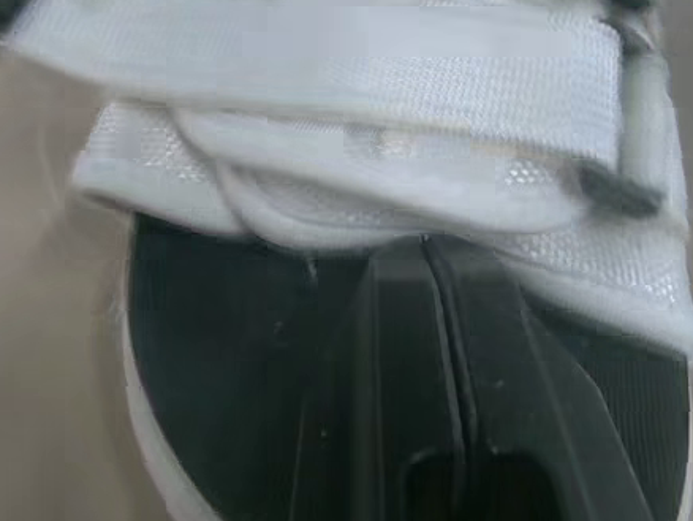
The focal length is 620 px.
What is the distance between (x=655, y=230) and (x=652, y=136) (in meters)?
0.01

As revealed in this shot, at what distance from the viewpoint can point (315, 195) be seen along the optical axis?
0.09 m

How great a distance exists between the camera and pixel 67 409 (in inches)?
4.39

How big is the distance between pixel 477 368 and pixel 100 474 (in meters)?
0.07

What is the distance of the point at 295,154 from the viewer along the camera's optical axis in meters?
0.09

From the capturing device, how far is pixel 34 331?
0.12m

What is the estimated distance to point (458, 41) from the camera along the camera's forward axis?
0.10 metres

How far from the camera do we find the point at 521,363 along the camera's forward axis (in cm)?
6.4

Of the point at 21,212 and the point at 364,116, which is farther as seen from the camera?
the point at 21,212

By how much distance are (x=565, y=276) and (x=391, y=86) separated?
1.53 inches

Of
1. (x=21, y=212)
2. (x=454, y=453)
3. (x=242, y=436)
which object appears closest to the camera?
(x=454, y=453)

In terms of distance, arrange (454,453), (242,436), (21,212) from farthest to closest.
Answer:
(21,212)
(242,436)
(454,453)

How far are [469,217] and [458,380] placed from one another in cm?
3.5

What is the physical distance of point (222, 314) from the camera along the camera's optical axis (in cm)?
9.6

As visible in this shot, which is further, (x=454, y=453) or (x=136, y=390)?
(x=136, y=390)

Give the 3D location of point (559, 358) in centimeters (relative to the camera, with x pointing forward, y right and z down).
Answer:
(6.8, 2.4, 1.1)

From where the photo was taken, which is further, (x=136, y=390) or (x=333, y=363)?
(x=136, y=390)

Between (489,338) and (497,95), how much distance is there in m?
0.04

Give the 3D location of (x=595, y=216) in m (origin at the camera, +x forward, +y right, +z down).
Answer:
(0.095, 0.039, -0.007)

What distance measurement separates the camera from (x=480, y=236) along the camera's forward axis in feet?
0.30

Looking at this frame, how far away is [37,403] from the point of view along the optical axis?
0.369ft

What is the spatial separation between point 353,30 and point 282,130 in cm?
2.0

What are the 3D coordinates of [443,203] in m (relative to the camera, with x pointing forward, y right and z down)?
(0.089, 0.014, -0.008)
